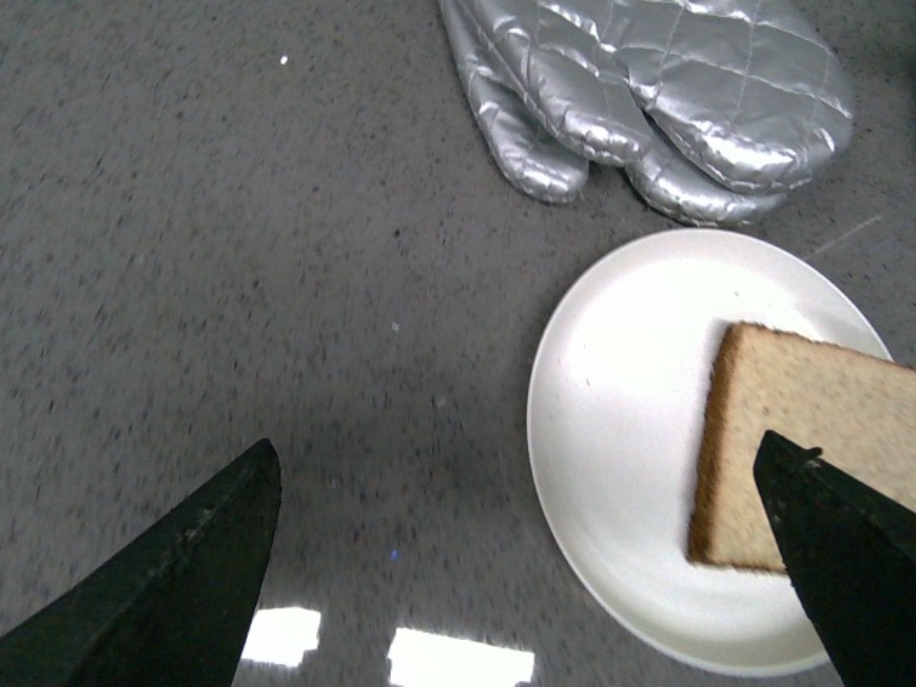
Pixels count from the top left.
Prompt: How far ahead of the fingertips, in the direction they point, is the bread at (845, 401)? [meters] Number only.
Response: 0.125

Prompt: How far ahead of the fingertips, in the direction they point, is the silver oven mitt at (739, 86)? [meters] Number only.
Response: 0.202

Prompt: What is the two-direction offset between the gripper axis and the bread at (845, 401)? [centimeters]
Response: right 16.0 and down 7.6

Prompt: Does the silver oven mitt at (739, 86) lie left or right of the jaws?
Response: right

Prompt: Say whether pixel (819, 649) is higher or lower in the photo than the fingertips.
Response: lower

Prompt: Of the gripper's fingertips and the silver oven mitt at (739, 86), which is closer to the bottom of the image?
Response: the gripper's fingertips

